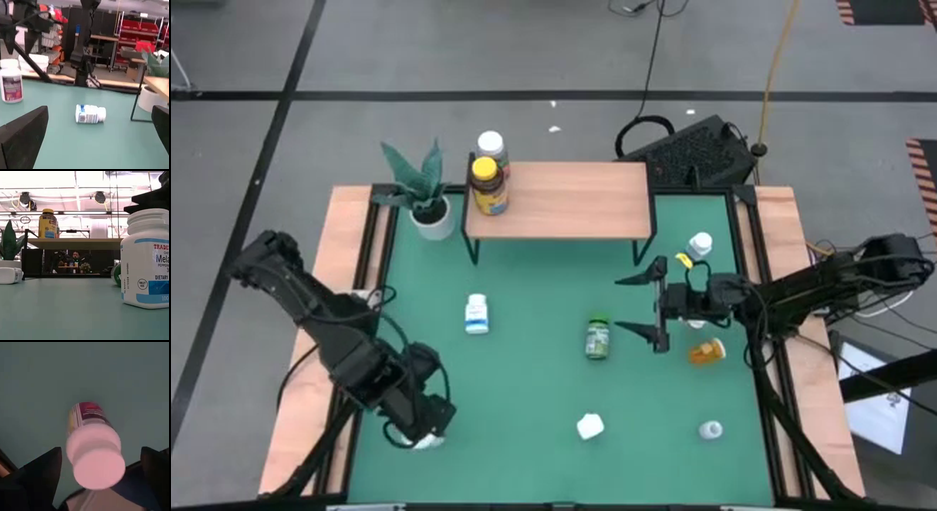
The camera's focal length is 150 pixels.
How far left or right, up or down, and forward or back must the fingertips move to reach the upright white-capped bottle @ column 94, row 459?
0.5 centimetres left, then 1.8 centimetres down, then 2.2 centimetres forward.
